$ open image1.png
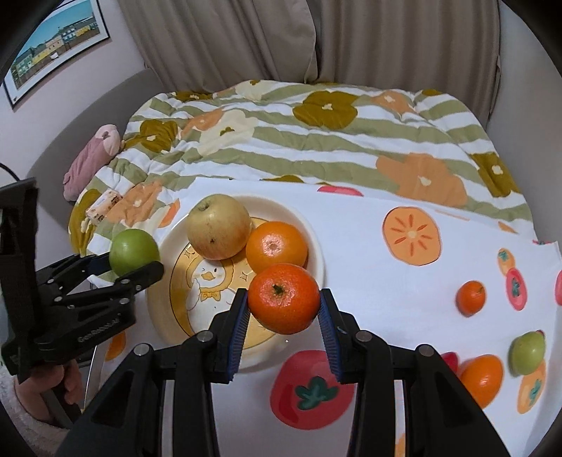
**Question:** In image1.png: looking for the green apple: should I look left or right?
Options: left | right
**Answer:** left

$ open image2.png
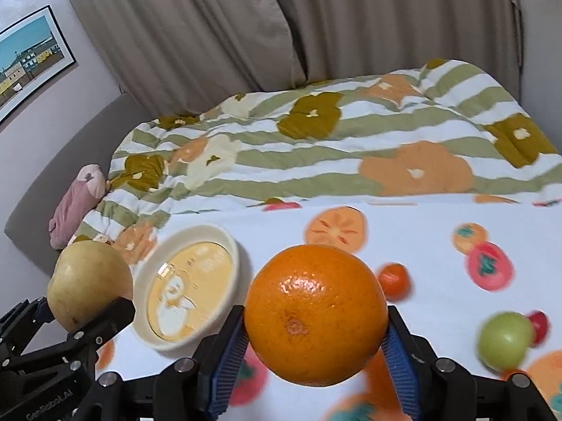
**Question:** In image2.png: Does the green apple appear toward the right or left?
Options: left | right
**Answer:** right

